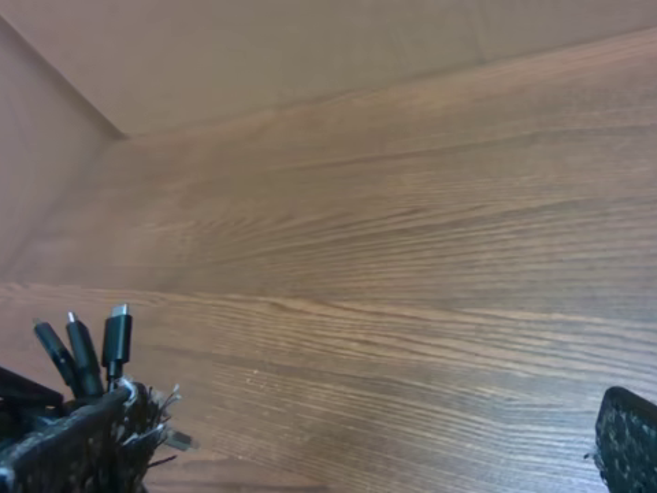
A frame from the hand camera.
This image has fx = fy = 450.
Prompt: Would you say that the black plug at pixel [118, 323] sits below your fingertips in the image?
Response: No.

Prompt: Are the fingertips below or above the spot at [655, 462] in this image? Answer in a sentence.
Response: In the image, the fingertips are above the spot at [655, 462].

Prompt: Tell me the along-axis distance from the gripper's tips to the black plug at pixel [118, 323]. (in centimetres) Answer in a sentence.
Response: The forward distance from the fingertips along the approach axis to the black plug at pixel [118, 323] is 9.8 centimetres.

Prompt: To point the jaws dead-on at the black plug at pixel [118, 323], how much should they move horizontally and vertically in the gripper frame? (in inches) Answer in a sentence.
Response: In the tool frame, pointing the fingers straight at the black plug at pixel [118, 323] calls for a shift of 4.9 inches left and 1.9 inches down.

